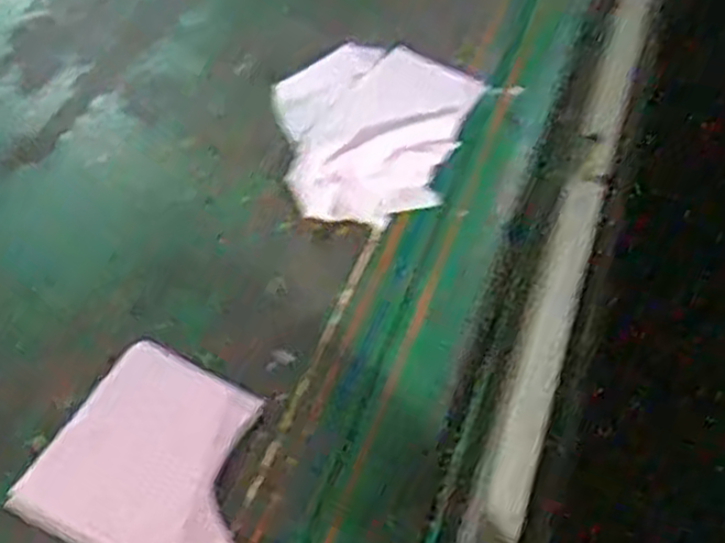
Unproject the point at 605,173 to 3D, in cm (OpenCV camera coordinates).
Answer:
(23.8, -9.7, 88.8)

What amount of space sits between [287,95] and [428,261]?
0.787 ft

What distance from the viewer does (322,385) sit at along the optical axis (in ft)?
2.340

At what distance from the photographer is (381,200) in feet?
2.690

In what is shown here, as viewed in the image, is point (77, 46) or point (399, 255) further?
point (77, 46)

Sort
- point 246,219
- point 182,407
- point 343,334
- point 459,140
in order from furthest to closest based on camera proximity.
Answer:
point 459,140, point 246,219, point 343,334, point 182,407

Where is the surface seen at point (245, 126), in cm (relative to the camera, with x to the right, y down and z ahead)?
(-11.3, -14.1, 84.5)

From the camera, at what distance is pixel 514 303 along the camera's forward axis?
83.3 centimetres

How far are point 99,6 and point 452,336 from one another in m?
0.539

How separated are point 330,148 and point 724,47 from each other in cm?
38.7

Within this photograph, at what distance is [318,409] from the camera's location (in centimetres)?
70.1

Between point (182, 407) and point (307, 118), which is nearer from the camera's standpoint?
point (182, 407)

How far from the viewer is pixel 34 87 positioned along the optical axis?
873mm

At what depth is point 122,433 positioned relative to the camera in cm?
61.9

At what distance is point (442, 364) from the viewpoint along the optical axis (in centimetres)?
78.8

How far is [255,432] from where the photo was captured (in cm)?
65.5

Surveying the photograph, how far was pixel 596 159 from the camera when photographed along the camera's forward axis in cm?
88.0

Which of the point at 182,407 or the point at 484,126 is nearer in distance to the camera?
the point at 182,407

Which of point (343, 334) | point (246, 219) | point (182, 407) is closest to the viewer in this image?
point (182, 407)

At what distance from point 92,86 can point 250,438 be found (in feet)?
1.466

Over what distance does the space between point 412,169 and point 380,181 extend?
45 millimetres

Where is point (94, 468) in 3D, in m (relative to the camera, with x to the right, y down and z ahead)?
(-0.189, 0.139, 0.601)

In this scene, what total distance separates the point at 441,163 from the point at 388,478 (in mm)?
332
